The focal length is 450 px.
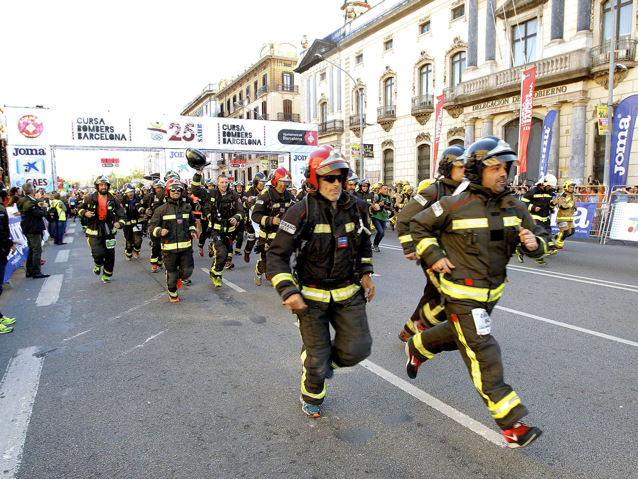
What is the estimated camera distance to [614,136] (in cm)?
1595

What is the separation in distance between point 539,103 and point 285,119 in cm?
3536

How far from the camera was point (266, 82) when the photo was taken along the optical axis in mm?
52622

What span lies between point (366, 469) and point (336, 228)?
151 cm

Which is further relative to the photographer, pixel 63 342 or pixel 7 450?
pixel 63 342

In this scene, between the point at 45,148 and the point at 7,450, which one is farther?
the point at 45,148

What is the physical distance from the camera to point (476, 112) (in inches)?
924

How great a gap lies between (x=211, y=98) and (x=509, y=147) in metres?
69.2

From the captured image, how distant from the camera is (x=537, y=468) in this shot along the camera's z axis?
256 centimetres

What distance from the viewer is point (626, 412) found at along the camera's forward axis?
3.14 metres

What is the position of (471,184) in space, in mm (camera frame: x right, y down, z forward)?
(1002, -361, 2938)

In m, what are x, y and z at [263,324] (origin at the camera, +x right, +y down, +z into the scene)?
(-0.67, 1.03, 5.49)

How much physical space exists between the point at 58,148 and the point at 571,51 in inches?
868

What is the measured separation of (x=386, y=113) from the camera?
99.1 feet

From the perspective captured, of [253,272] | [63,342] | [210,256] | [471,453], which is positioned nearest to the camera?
[471,453]

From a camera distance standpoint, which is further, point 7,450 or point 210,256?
point 210,256

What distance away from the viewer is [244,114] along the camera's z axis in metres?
58.8

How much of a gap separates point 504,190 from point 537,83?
20.3m

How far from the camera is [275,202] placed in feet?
23.8

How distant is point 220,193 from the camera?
8.57 meters

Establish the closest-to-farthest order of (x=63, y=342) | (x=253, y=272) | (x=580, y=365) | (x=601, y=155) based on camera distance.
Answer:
(x=580, y=365), (x=63, y=342), (x=253, y=272), (x=601, y=155)

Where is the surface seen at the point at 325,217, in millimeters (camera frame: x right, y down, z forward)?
(45, -152, 3101)

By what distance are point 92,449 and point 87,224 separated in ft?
20.1
